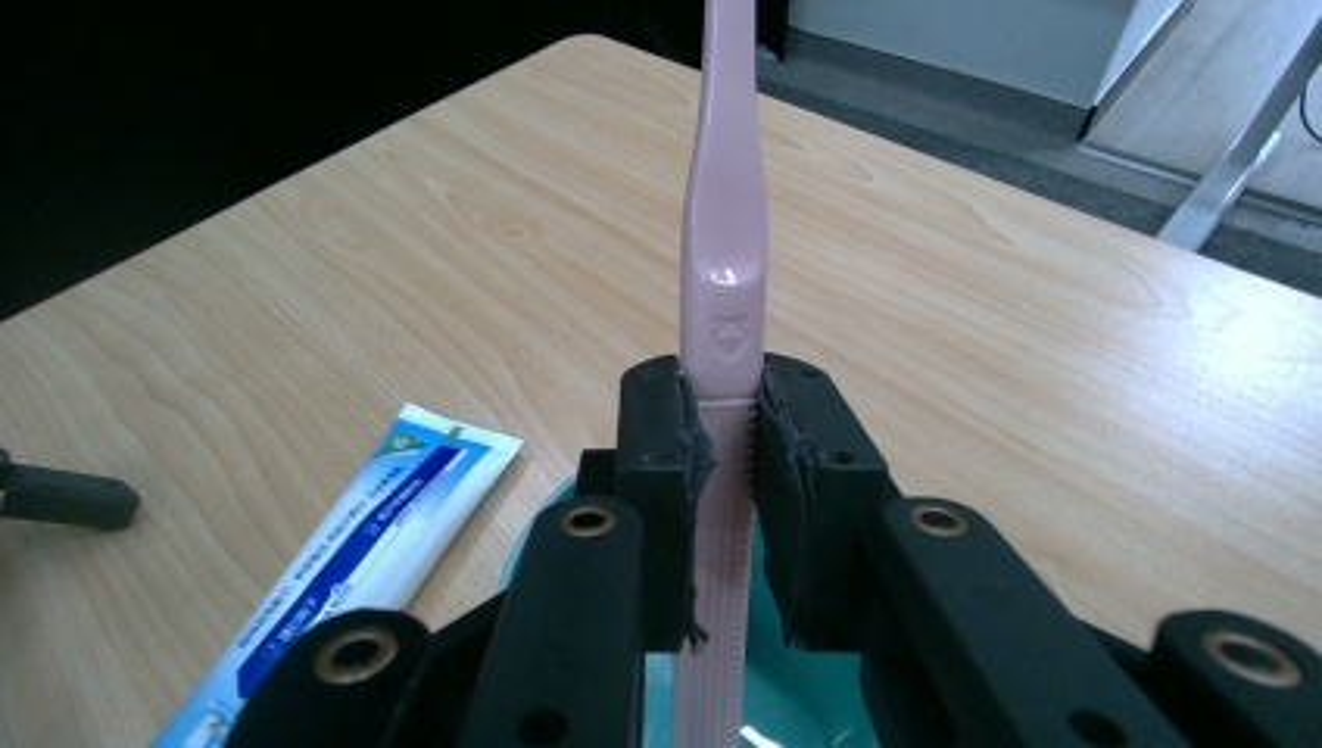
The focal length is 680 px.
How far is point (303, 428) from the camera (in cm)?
30.0
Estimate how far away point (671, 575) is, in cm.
7.7
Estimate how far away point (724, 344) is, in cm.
9.4
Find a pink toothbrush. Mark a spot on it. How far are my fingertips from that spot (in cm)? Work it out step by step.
Where the fingertips would meet: pixel (713, 413), depth ≈ 11.2 cm
Pink toothbrush: pixel (721, 266), depth ≈ 9.1 cm
Forward = object depth - fingertip depth = 9.1 - 11.2 = -2.1 cm
Right of the fingertips ≈ -0.1 cm
Down from the fingertips ≈ -2.1 cm
Total distance = √(forward² + right² + down²) = √((-2.1)² + (-0.1)² + (-2.1)²) = 3.0 cm
